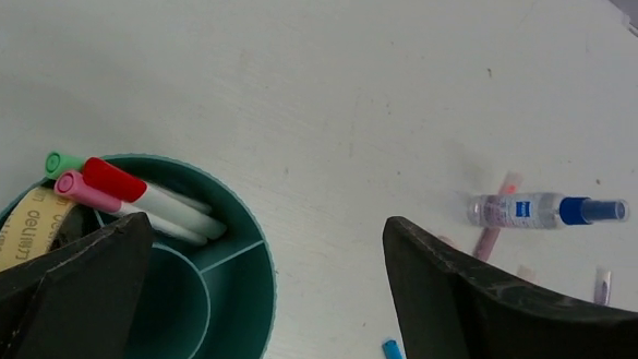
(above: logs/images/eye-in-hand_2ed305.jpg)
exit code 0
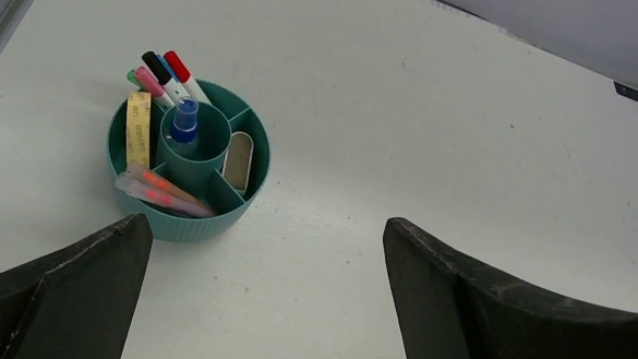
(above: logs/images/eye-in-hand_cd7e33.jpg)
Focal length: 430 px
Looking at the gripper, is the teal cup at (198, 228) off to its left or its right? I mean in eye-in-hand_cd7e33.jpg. Confirmed: left.
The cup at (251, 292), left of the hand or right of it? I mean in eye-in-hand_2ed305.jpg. Confirmed: left.
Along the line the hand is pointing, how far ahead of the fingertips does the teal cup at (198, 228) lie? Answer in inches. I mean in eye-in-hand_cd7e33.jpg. The teal cup at (198, 228) is 5.0 inches ahead.
